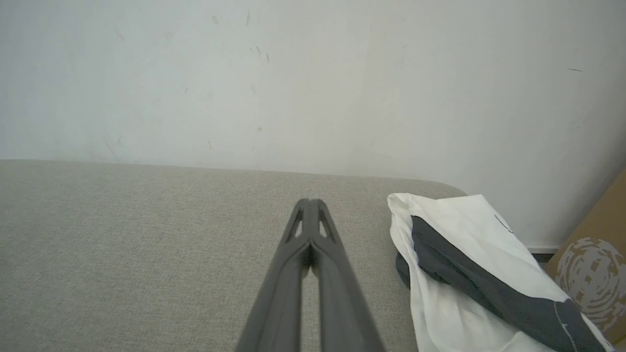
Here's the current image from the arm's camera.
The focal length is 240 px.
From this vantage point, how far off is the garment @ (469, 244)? Around 26.6cm
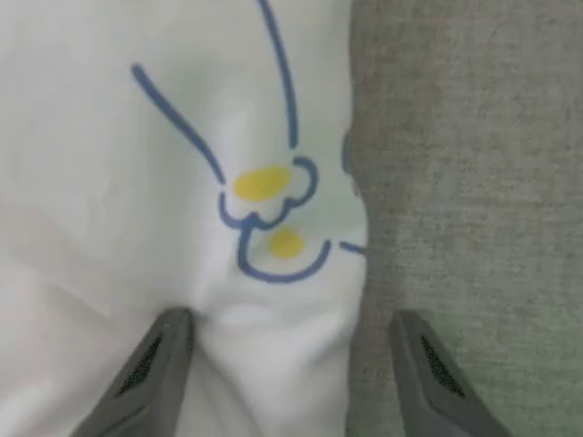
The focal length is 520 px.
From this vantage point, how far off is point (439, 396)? Around 8.3cm
